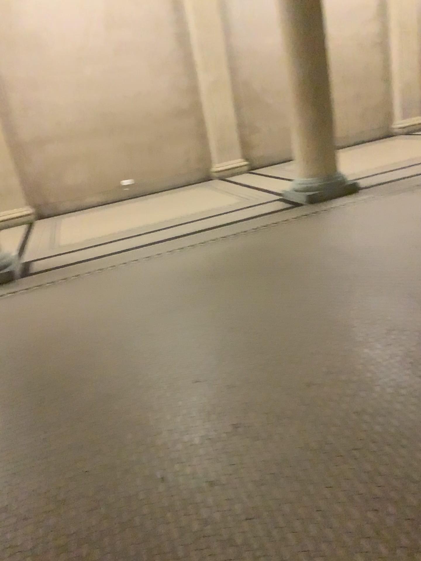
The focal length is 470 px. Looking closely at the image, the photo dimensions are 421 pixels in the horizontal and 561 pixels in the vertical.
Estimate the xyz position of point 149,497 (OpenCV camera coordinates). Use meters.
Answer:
(-0.23, 0.87, 1.81)

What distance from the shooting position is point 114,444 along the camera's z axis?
2.15 m

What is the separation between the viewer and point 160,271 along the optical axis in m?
4.42

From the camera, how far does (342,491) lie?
1.68 metres

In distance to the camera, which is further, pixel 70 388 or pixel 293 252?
pixel 293 252

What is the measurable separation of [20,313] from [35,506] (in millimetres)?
2431

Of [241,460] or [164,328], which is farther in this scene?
[164,328]

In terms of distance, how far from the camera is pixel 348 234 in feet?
14.4

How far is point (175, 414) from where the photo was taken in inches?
89.7

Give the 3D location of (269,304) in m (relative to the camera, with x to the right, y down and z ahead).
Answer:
(0.42, 0.21, 3.25)

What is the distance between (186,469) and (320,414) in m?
0.64

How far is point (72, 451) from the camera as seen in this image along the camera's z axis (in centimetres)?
215

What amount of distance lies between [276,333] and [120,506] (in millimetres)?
1402

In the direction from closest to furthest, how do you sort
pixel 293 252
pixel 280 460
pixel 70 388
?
pixel 280 460 < pixel 70 388 < pixel 293 252

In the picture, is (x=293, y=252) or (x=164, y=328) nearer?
(x=164, y=328)

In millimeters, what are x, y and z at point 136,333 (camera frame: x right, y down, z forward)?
(-510, 408, 3240)

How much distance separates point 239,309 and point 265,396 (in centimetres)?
107

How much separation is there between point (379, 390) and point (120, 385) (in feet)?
4.49

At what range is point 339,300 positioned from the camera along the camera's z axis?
122 inches

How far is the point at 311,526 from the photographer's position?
1.57 metres

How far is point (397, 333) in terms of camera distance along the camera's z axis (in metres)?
2.60

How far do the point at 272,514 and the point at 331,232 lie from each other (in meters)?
3.32

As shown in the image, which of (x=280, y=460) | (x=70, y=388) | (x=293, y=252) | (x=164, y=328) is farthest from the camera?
(x=293, y=252)
